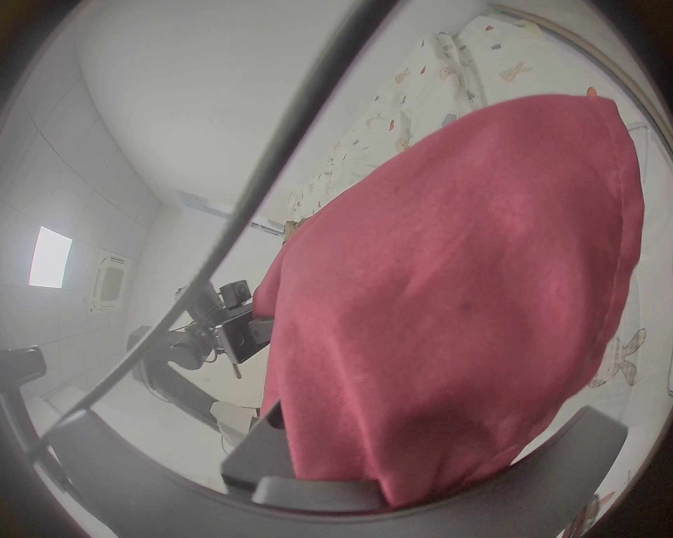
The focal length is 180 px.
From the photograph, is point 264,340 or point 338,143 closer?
point 264,340

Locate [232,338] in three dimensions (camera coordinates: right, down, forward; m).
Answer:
(-0.112, 0.073, 0.173)

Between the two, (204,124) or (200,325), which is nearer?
(200,325)

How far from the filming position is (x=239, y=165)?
4.667 feet

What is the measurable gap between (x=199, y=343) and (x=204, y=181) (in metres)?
2.345

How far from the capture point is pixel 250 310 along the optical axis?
0.659 ft

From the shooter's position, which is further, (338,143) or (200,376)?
(200,376)

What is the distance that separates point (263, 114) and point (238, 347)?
1.333 m

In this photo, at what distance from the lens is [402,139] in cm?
38.7

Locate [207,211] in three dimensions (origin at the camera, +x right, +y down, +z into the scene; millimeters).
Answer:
(-2652, -1225, 3161)

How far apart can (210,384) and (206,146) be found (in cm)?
325.5

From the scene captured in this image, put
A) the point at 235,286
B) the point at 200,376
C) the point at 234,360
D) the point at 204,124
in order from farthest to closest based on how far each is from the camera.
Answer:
the point at 200,376
the point at 204,124
the point at 235,286
the point at 234,360

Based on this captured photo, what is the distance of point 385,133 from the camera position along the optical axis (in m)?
0.518

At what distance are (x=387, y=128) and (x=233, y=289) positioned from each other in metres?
0.662

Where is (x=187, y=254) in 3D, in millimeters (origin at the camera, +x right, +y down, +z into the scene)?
(-2768, -306, 2778)

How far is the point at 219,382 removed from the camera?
236.7 centimetres

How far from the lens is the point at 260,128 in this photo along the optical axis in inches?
39.43

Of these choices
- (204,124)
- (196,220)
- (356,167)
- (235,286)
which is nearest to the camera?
(235,286)

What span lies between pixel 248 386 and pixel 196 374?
0.871 m

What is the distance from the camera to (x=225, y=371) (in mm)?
2468

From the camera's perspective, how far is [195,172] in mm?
1564

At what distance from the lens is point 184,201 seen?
2.696 meters

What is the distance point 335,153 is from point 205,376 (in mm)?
3466
